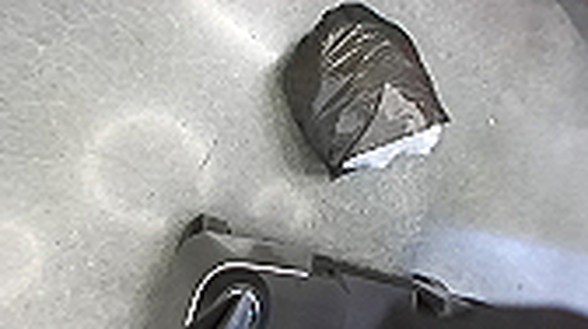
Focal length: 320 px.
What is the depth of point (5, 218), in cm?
57.3
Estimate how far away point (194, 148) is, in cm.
67.5
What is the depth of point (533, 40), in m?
1.154
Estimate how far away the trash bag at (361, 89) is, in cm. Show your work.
True span ≈ 26.4 cm
Edges: (298, 122), (417, 62)
Span in pixels = √((417 − 298)² + (122 − 62)²) = 133 px
Distance from the camera = focal length × true span / span in pixels = 320 × 26.4 / 133 = 63.5 cm
